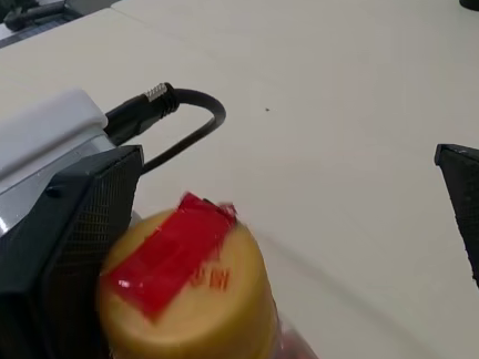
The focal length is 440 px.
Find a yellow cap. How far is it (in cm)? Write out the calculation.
Position in the image: (214, 335)
Endpoints: (112, 349), (270, 294)
Size in the image = √((270 - 112)² + (349 - 294)²) = 167 px
Physical size ≈ 2.8 cm
Distance from the camera = focal length · physical size / size in the image = 440 · 2.8 / 167 = 7.4 cm
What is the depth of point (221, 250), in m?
0.08
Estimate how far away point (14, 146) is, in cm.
11.6
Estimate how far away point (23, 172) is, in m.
0.12
